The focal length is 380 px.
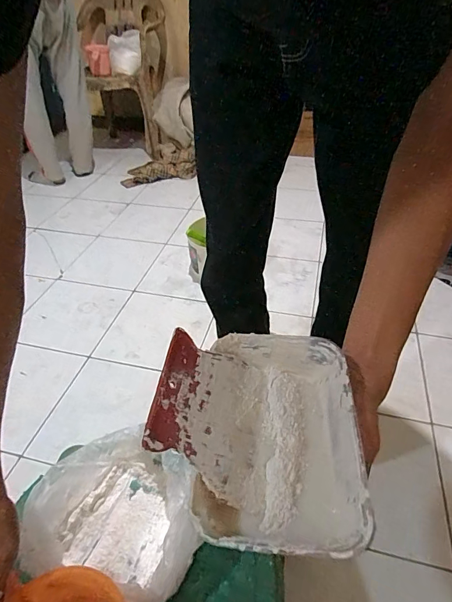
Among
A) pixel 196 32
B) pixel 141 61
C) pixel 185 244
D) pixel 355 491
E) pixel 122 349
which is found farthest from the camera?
pixel 141 61

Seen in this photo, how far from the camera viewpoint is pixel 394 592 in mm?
639

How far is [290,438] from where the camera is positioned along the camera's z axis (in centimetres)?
30.5

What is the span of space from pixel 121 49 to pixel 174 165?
619 mm

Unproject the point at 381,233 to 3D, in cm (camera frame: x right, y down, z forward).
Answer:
(14.9, -6.5, 36.2)

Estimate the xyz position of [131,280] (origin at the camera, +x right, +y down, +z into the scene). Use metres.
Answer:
(-0.329, -0.070, 1.310)

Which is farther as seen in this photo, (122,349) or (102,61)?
(102,61)

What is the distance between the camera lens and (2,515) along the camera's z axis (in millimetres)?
353

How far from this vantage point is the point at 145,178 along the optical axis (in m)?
1.876

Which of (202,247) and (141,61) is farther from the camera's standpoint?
(141,61)

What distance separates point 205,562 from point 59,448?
52.7 cm

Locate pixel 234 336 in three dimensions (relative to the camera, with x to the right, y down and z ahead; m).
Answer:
(0.008, 0.032, 0.348)

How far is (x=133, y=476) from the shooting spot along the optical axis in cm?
54.3

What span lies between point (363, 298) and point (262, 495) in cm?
19.8

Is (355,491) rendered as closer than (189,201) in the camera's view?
Yes

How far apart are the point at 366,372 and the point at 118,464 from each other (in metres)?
0.384

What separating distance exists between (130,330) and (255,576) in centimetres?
77.9

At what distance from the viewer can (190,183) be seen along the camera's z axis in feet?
5.838

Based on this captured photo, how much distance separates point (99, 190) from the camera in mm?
1890

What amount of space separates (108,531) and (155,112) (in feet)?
6.535

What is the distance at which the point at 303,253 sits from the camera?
1392 millimetres

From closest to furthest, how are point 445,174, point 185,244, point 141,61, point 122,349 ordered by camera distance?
point 445,174, point 122,349, point 185,244, point 141,61

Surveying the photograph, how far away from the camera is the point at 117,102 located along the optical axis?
83.07 inches
